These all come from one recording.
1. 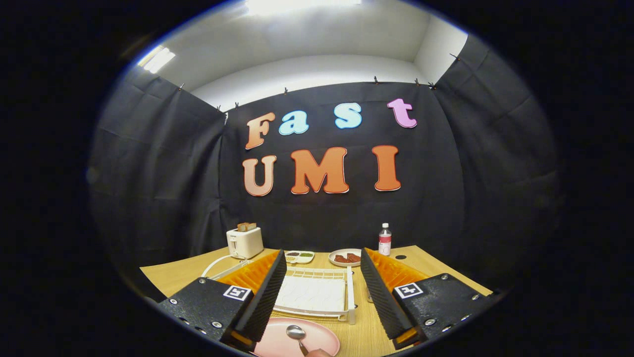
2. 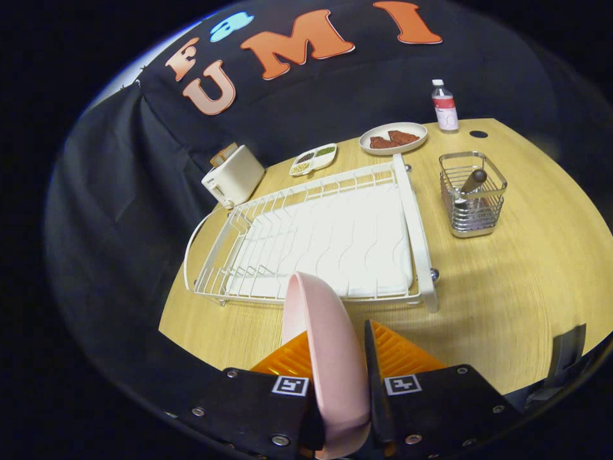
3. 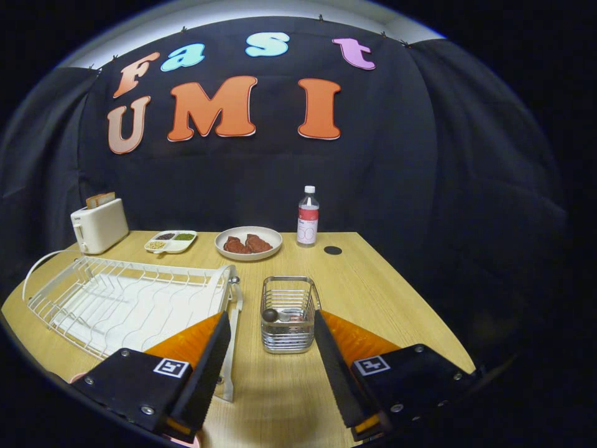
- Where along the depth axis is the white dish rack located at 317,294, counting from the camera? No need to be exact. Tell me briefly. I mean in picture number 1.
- About 348 millimetres from the camera.
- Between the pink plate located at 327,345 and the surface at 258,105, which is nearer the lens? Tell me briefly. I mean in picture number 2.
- the pink plate located at 327,345
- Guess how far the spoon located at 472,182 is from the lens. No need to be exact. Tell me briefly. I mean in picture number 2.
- About 142 millimetres from the camera.
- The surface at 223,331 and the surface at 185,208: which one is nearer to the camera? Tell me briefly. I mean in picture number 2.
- Closer: the surface at 223,331
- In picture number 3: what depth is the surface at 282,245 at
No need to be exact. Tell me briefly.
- Somewhere near 562 millimetres.
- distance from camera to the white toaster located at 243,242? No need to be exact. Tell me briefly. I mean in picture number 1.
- Depth: 604 millimetres.
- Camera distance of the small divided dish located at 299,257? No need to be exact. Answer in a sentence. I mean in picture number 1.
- The small divided dish located at 299,257 sits about 673 millimetres away.
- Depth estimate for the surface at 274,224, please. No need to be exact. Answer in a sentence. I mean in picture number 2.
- The surface at 274,224 sits about 439 millimetres away.
